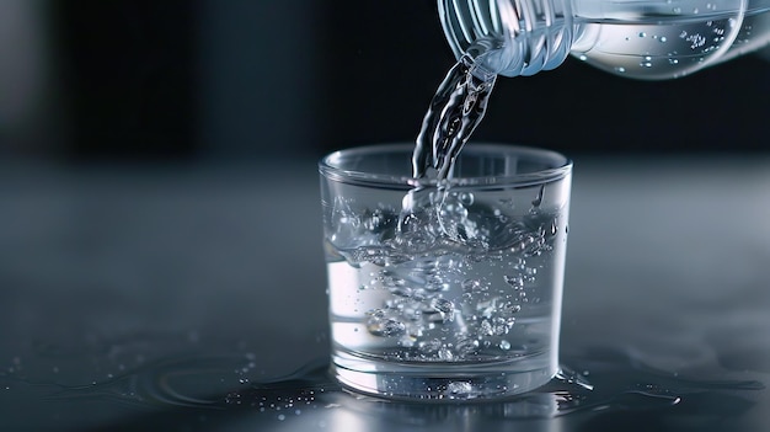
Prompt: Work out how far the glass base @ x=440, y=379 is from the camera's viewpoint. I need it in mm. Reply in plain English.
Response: Judging by eye, the glass base @ x=440, y=379 is 555 millimetres from the camera.

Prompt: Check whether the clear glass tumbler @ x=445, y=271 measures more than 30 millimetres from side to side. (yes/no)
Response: Yes.

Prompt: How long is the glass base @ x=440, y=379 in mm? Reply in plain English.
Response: Measured end to end, the glass base @ x=440, y=379 is approximately 70 millimetres.

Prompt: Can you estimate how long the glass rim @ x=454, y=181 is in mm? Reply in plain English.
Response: The estimate for the length of the glass rim @ x=454, y=181 is 80 millimetres.

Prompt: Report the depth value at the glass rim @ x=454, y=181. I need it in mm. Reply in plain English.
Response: The estimated depth of the glass rim @ x=454, y=181 from the camera is 540 millimetres.

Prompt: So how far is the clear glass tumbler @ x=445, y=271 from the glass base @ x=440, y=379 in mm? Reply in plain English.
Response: As the crow flies, the clear glass tumbler @ x=445, y=271 to the glass base @ x=440, y=379 is 35 millimetres.

